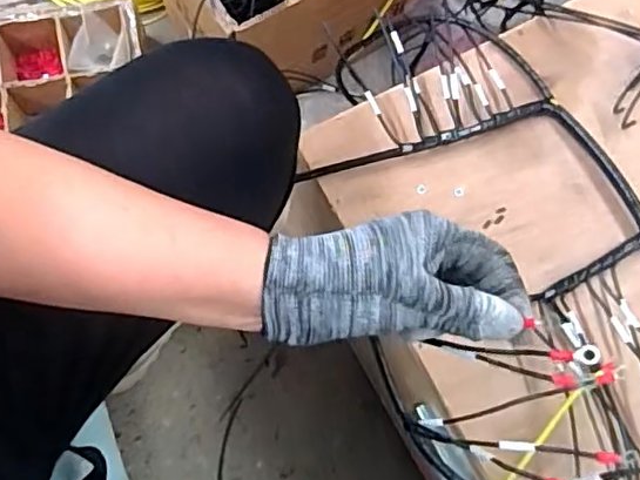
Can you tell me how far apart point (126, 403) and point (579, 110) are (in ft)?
1.915

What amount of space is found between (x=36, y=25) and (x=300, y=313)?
651mm

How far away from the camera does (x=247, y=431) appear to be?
0.817 meters

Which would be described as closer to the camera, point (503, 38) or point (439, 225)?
point (439, 225)

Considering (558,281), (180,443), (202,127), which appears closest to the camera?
(202,127)

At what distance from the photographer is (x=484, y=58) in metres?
0.614

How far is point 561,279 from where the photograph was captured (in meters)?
0.572

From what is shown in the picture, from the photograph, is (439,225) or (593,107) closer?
(439,225)

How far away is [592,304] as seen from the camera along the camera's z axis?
0.562 m

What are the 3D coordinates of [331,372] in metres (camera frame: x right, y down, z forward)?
(0.013, 0.157, 0.831)

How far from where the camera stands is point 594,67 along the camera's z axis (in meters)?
0.620

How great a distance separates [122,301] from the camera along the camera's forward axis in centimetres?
35.4

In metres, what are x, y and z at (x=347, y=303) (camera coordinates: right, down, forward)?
(0.013, 0.030, 0.338)

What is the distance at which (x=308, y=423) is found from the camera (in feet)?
2.689

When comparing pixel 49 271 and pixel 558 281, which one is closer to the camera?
pixel 49 271

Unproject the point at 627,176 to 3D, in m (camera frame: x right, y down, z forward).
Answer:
(0.268, -0.057, 0.606)

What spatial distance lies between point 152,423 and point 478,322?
56.1 centimetres

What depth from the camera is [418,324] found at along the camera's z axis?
0.351 metres

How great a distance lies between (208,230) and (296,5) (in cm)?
41.6

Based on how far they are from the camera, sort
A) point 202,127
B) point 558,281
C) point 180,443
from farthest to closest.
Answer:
point 180,443 → point 558,281 → point 202,127

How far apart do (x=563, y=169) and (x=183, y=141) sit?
0.360 meters

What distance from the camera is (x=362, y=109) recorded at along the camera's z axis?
0.599m

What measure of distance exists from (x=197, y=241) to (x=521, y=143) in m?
0.363
